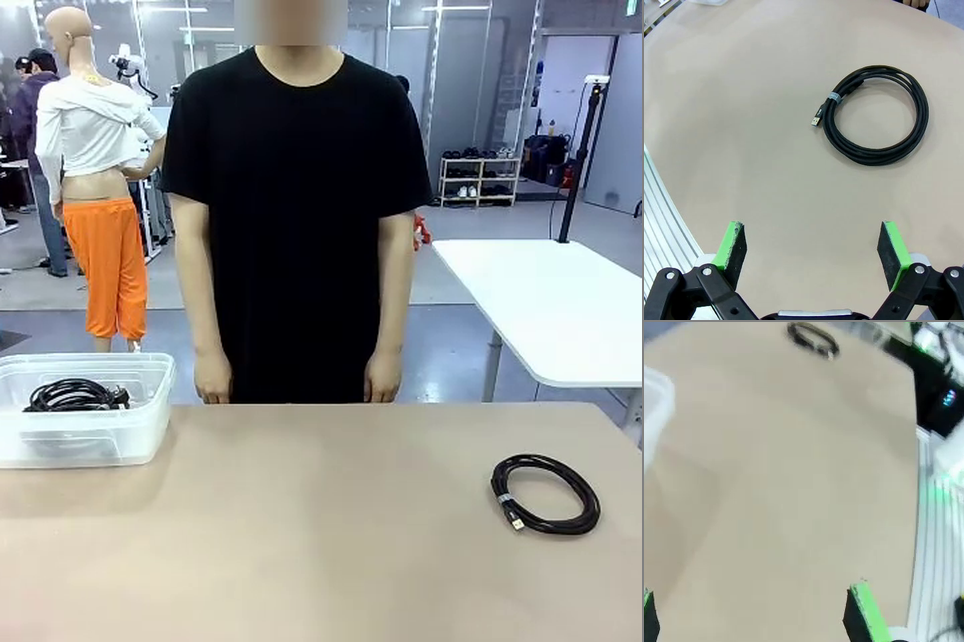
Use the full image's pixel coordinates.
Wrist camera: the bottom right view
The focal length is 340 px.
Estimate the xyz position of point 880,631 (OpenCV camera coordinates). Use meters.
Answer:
(0.027, 0.049, 0.106)

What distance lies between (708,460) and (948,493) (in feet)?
2.429

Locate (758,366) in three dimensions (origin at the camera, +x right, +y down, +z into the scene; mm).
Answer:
(-89, -241, 683)

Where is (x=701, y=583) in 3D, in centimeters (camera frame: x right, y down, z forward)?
(-11.0, 11.1, 34.8)

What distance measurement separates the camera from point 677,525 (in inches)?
15.02

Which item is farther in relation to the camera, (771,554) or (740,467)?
(740,467)

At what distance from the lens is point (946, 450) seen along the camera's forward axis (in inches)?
39.20

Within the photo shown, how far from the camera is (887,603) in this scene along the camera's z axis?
0.432 m

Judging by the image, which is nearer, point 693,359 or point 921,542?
point 693,359

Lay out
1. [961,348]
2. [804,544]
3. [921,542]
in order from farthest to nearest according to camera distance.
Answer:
1. [961,348]
2. [921,542]
3. [804,544]

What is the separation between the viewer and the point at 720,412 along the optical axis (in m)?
0.544

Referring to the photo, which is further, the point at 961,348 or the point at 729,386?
the point at 961,348

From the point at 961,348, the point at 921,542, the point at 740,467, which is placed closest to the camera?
the point at 740,467

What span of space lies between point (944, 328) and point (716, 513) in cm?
228.0

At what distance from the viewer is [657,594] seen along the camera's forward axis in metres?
0.319

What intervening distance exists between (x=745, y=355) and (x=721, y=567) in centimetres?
49.5

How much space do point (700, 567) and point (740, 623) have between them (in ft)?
0.256

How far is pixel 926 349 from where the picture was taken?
76.72 inches

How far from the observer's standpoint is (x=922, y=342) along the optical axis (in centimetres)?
201.2

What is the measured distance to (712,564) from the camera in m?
0.368

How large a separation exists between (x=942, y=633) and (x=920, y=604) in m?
0.082

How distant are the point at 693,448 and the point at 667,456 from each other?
0.043 metres

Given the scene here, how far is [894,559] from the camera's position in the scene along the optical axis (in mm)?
490
